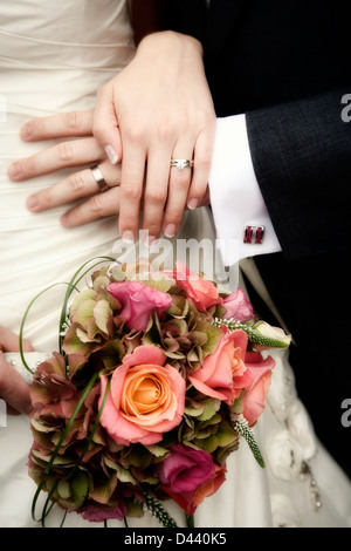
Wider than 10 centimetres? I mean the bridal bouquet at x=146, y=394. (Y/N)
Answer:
Y
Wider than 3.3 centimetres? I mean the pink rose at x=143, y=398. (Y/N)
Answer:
Y
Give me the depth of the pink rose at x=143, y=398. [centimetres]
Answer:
about 52.6 centimetres
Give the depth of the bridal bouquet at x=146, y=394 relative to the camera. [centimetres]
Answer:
about 52.6 centimetres
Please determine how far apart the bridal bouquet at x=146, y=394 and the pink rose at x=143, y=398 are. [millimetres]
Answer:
about 4 millimetres
